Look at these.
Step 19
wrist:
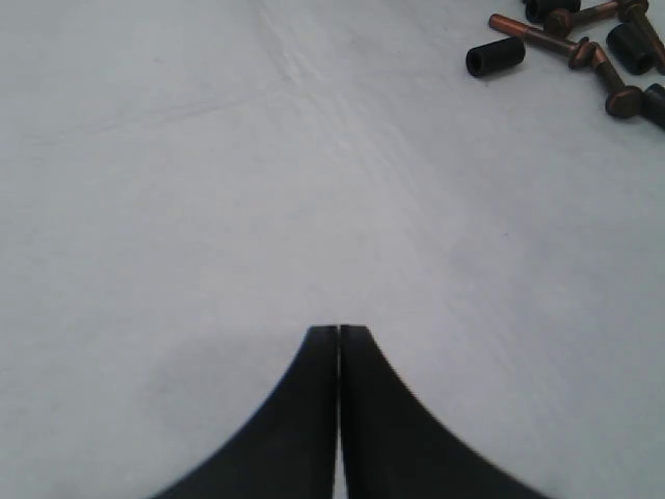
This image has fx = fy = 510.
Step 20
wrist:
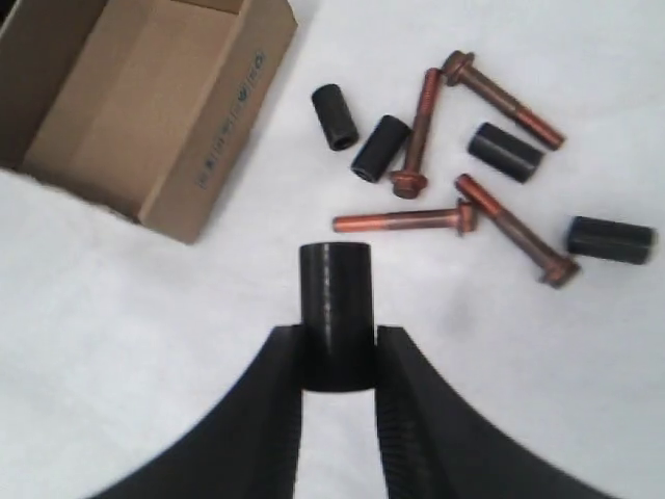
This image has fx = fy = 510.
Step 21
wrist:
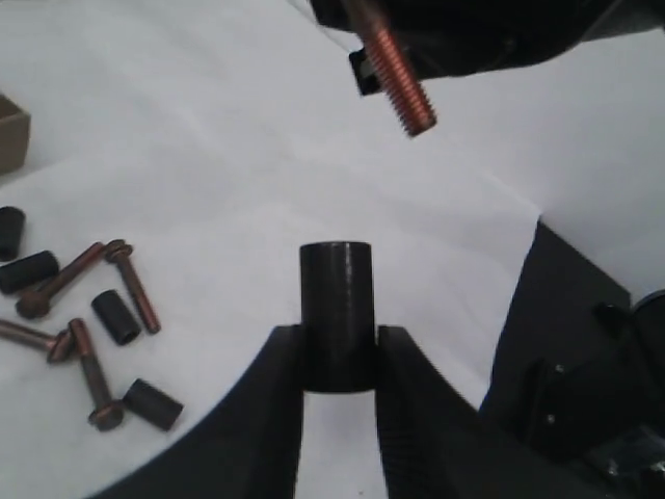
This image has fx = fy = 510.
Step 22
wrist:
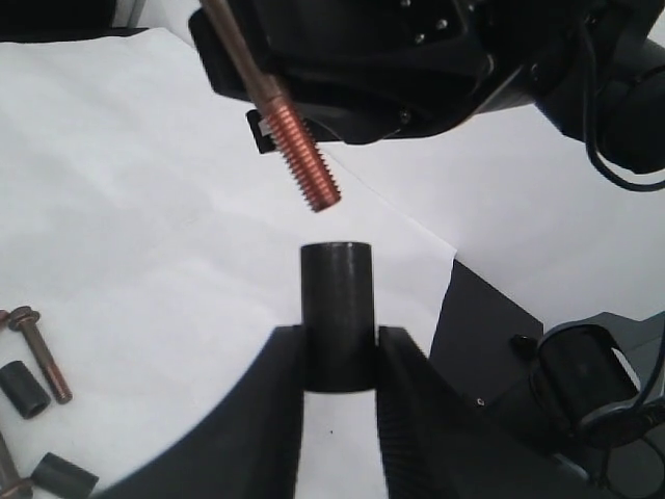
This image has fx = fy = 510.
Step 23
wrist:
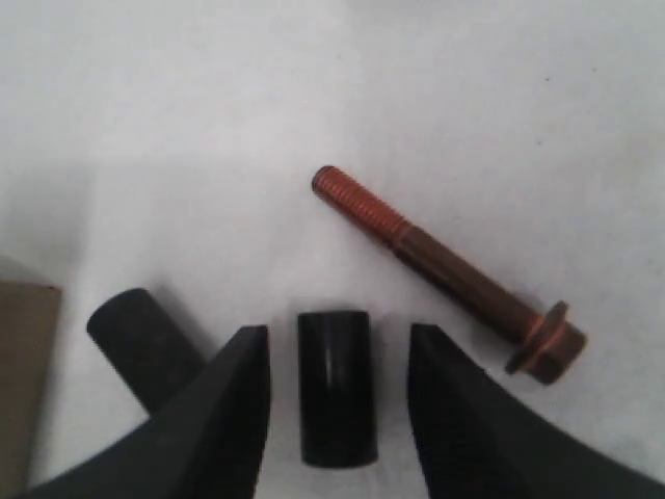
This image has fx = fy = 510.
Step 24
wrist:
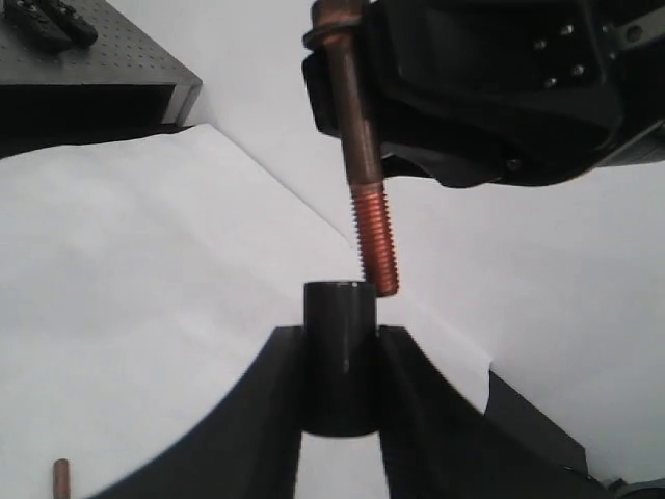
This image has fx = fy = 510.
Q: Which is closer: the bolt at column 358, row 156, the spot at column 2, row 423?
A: bolt at column 358, row 156
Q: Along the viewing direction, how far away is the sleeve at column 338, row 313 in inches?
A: 4.4
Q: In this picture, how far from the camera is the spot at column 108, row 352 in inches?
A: 16.9
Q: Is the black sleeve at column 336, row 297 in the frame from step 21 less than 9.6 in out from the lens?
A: Yes.
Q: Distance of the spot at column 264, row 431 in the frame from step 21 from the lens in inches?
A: 2.9
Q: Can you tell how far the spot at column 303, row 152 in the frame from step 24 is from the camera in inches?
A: 31.6
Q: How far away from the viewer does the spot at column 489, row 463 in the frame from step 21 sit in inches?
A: 2.6
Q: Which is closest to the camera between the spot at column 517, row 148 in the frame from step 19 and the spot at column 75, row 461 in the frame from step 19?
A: spot at column 75, row 461 in the frame from step 19
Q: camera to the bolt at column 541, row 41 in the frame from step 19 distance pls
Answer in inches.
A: 14.0
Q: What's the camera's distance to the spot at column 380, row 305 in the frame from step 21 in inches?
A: 19.0
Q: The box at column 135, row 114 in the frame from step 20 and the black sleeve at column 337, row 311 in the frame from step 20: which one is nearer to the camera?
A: black sleeve
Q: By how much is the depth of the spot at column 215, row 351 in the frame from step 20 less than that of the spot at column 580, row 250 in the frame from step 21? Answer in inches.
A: 19.0
